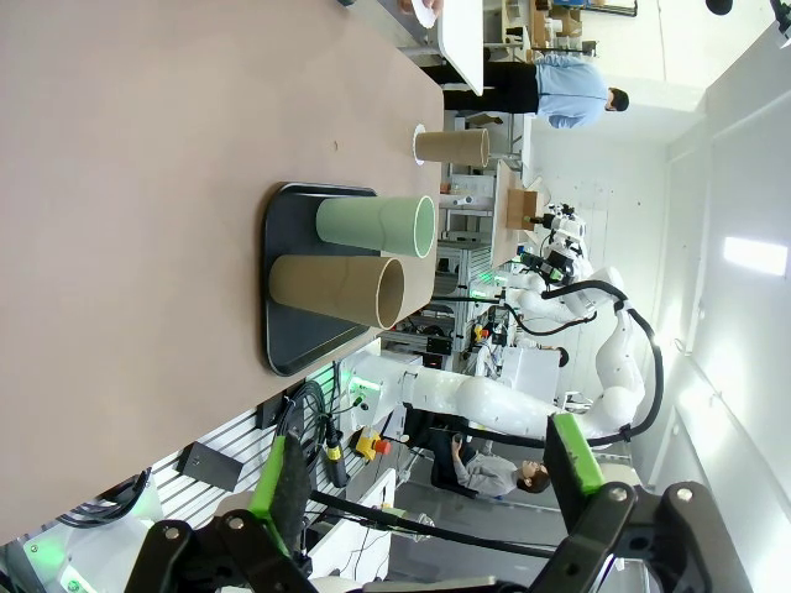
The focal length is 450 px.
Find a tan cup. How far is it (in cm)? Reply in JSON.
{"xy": [352, 289], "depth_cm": 50.1}
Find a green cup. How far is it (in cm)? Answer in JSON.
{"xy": [397, 225], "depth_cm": 58.1}
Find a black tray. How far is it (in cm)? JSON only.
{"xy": [298, 336], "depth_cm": 64.0}
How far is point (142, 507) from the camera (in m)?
0.519
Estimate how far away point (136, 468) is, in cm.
37.9
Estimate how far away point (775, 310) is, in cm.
233.1
